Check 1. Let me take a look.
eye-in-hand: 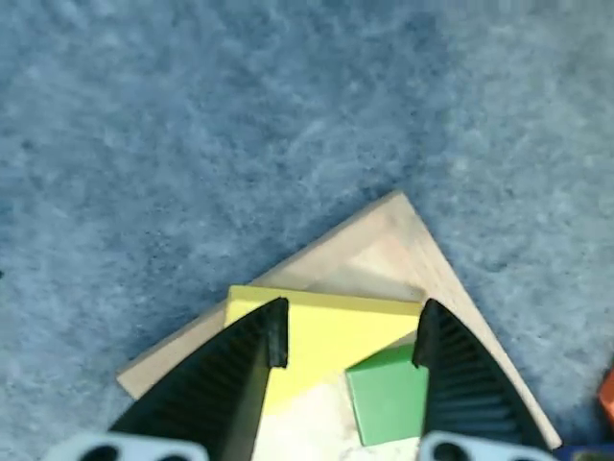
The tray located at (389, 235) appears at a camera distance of 14.2 centimetres.
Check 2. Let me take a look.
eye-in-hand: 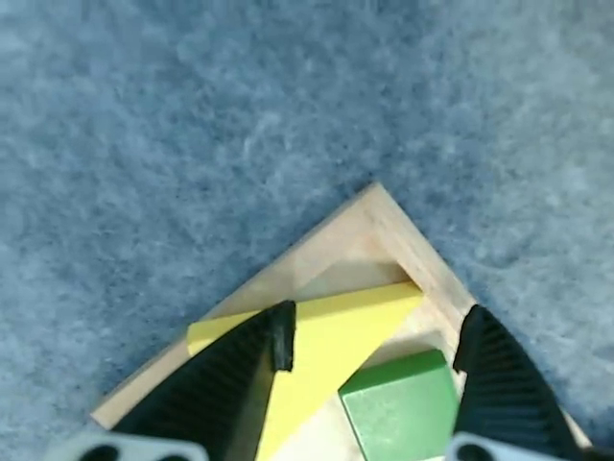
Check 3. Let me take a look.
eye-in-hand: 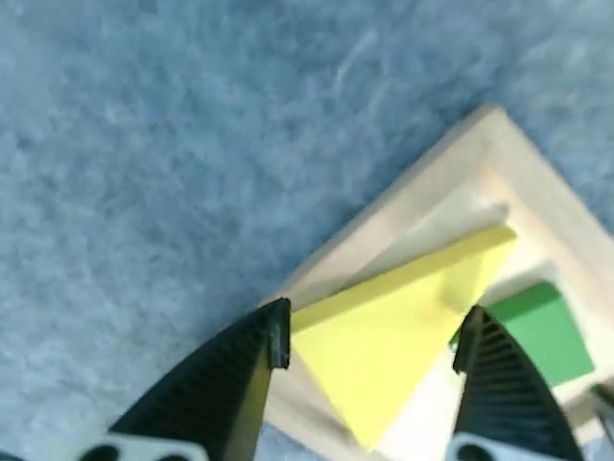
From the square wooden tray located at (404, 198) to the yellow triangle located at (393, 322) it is 3.8 centimetres.
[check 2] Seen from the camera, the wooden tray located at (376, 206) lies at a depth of 11.6 centimetres.
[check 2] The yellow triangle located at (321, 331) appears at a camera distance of 12.5 centimetres.
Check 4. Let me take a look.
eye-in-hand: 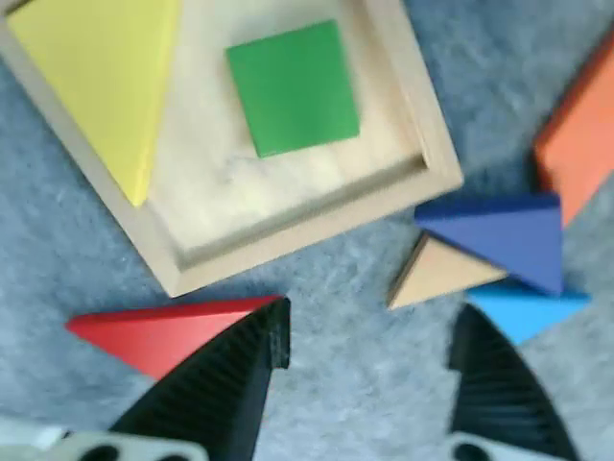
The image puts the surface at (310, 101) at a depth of 13.6 centimetres.
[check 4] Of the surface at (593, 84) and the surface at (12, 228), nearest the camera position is the surface at (593, 84).
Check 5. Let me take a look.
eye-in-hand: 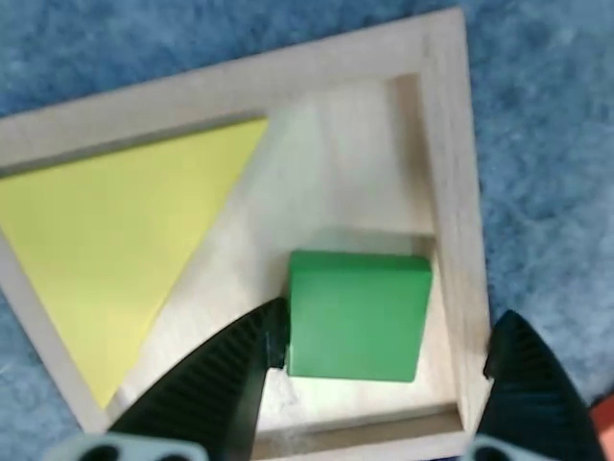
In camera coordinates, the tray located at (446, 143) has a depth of 9.0 centimetres.
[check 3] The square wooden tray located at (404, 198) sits 11.1 centimetres from the camera.
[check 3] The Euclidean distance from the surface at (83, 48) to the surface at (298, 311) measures 8.7 centimetres.
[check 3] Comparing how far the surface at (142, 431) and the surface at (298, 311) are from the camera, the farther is the surface at (298, 311).
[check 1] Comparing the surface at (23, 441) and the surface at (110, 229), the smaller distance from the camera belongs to the surface at (110, 229).
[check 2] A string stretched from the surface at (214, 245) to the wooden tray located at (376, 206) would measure 4.9 centimetres.
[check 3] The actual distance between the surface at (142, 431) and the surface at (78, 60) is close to 8.6 centimetres.
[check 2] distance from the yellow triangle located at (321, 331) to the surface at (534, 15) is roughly 9.9 centimetres
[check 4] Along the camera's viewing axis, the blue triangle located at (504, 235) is 15.0 centimetres out.
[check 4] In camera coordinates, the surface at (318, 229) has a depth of 16.1 centimetres.
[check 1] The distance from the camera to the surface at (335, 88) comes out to 13.5 centimetres.
